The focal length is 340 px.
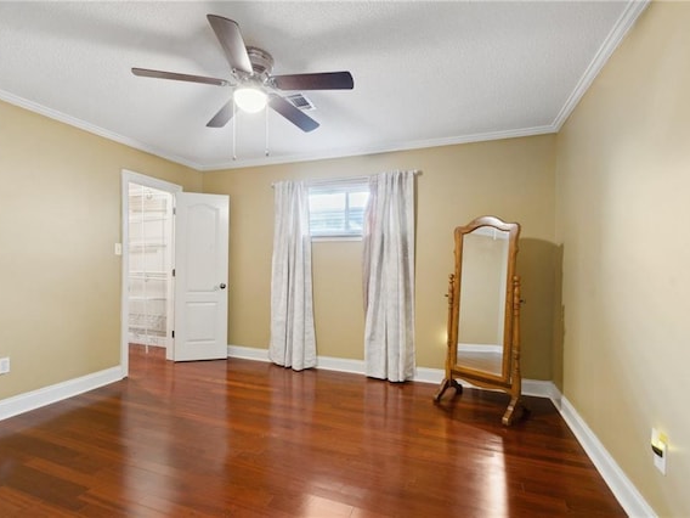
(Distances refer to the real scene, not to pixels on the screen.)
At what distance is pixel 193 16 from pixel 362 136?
203 centimetres

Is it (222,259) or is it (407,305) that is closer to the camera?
(407,305)

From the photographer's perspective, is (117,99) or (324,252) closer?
(117,99)

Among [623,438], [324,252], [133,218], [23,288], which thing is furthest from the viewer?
[133,218]

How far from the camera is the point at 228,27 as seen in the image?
1491mm

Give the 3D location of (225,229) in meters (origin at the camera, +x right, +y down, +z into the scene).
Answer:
(-1.57, -0.39, 4.42)

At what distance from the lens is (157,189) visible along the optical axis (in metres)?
3.94

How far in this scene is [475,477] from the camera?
6.73 feet

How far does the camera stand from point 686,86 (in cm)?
142

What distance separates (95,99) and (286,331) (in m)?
2.90

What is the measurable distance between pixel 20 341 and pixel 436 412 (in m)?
3.51

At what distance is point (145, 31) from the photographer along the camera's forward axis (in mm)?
1873

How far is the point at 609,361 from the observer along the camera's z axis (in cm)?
207

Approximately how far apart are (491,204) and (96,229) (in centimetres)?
395

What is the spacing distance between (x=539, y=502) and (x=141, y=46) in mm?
3418

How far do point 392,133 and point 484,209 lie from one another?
120 cm

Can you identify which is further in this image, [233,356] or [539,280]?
[233,356]

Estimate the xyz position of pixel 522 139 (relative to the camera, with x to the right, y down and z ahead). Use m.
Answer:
(1.73, -1.17, 3.41)

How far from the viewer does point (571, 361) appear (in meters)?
2.75

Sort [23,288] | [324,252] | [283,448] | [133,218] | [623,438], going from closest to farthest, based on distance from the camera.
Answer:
[623,438] → [283,448] → [23,288] → [324,252] → [133,218]

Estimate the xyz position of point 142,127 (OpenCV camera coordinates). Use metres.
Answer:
(-1.96, -1.27, 3.22)

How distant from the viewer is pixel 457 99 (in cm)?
273

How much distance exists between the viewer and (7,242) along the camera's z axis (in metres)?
2.61
